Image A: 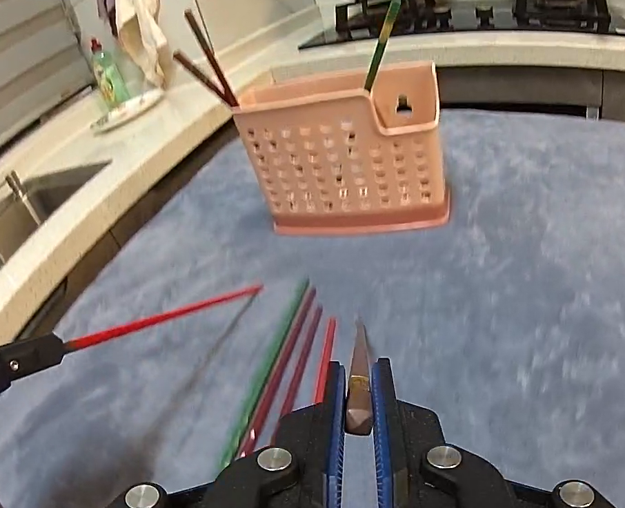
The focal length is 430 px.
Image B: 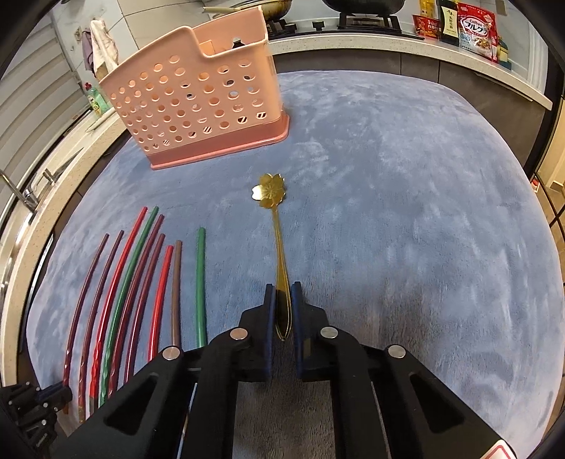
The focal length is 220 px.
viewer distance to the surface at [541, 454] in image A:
8 inches
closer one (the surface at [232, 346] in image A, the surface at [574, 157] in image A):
the surface at [232, 346] in image A
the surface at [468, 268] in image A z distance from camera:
14 inches
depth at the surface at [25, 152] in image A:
36 inches
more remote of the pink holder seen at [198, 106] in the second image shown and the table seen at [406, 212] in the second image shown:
the pink holder
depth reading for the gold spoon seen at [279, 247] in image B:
6 inches
